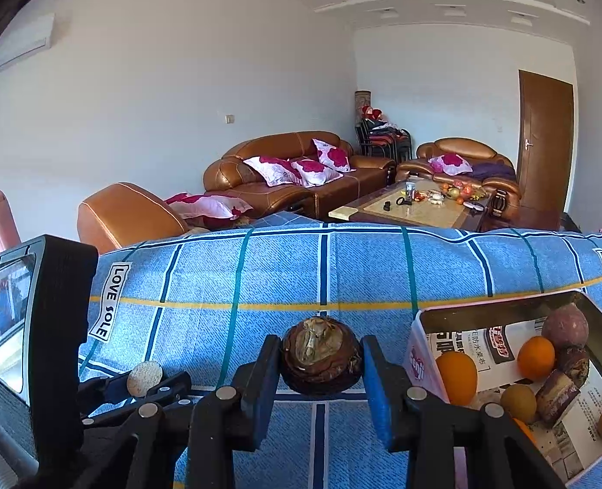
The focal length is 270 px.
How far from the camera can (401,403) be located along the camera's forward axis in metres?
0.065

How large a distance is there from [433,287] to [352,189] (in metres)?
2.328

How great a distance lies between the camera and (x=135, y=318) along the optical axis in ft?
0.721

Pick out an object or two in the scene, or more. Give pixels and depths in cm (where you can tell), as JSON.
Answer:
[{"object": "brown round fruit", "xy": [320, 354], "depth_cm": 9.8}, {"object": "coffee table", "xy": [419, 204], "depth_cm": 151.1}, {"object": "purple fruit", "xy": [564, 325]}]

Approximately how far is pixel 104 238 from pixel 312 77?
3.264 metres

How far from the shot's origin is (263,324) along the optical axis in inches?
8.43

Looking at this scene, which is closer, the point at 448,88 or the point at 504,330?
the point at 504,330

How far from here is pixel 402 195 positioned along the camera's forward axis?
168.5 centimetres

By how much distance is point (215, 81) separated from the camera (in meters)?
2.127

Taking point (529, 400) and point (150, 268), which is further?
point (150, 268)

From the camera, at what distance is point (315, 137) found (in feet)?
9.764

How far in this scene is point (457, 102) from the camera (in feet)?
9.876

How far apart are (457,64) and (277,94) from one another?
2.694 metres

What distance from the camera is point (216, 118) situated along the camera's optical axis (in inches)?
89.23

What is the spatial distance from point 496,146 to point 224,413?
13.980ft

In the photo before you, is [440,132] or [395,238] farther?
[440,132]

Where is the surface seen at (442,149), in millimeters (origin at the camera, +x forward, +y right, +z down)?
(3091, 1884, -1348)

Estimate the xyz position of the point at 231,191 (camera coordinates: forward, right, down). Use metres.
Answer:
(2.055, -0.551, -0.431)
